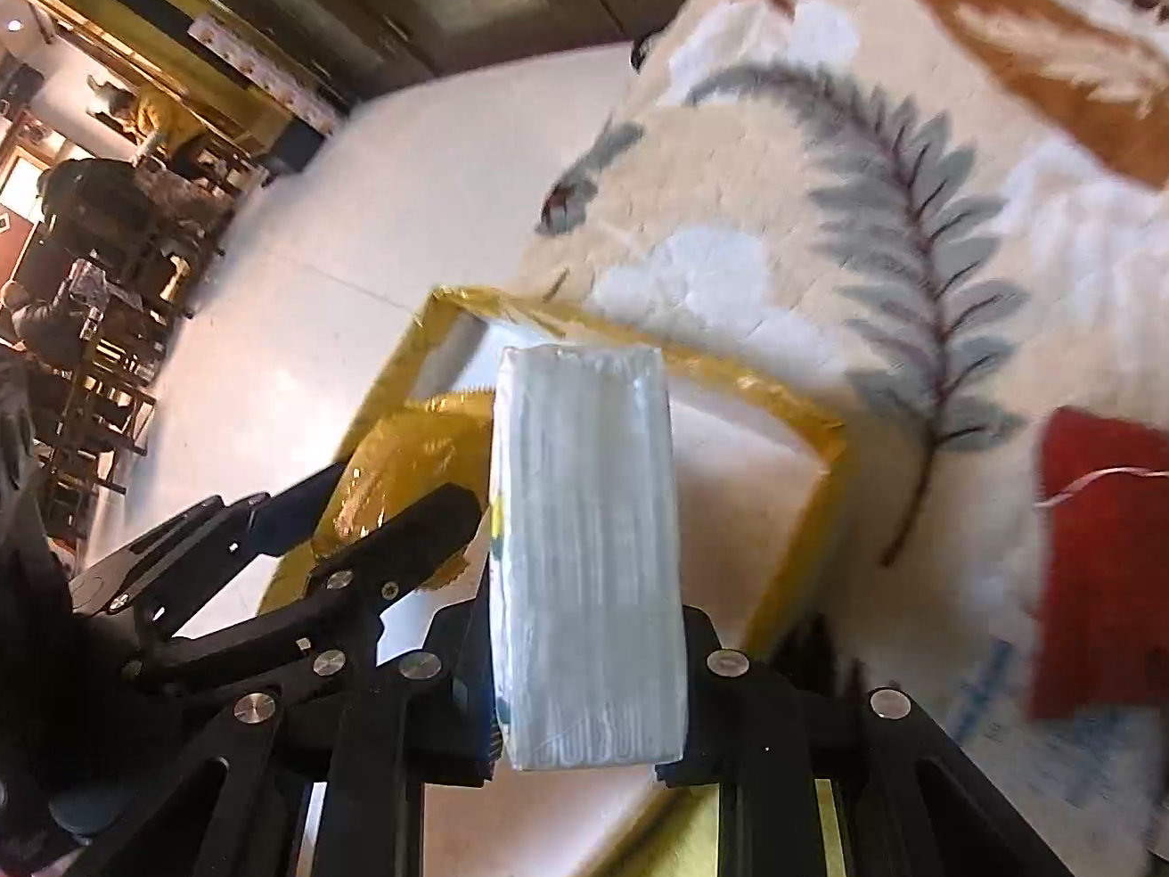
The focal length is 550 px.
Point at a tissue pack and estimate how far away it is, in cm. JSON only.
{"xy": [584, 555], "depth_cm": 7.8}
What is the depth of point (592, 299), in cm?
21.8
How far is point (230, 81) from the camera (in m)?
1.769
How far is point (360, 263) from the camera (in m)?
1.331
